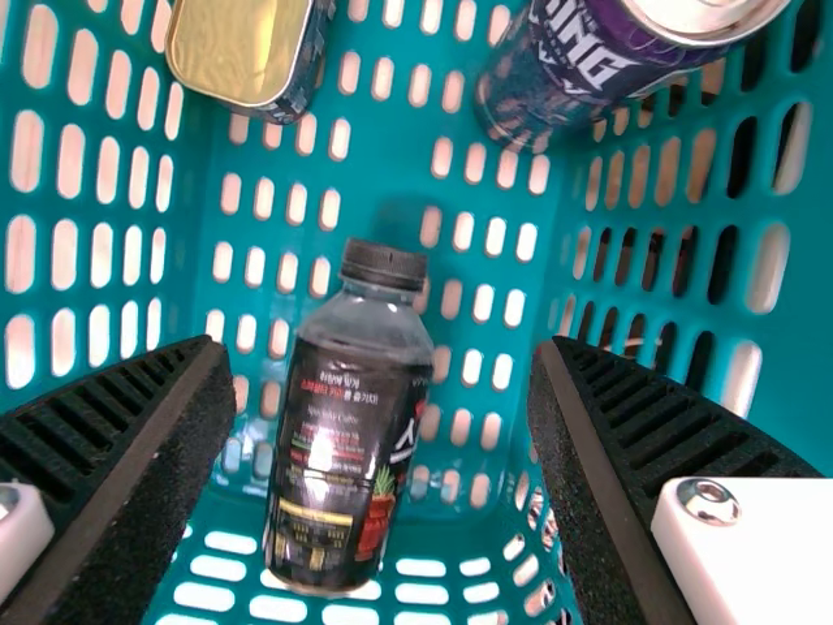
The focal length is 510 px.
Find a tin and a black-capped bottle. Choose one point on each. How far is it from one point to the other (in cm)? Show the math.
Tin: pixel (250, 55), depth ~ 21.6 cm
Black-capped bottle: pixel (359, 367), depth ~ 21.4 cm
Difference across the image ~ 14.1 cm
Depth difference = 21.6 - 21.4 = 0.2 cm
Total distance = sqrt(difference across the image**2 + depth difference**2) = sqrt(14.1**2 + 0.2**2) = 14.1 cm
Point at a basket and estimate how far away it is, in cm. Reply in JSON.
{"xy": [169, 218], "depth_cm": 24.3}
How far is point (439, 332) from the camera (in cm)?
28.5
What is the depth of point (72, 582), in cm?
6.0
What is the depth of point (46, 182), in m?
0.173
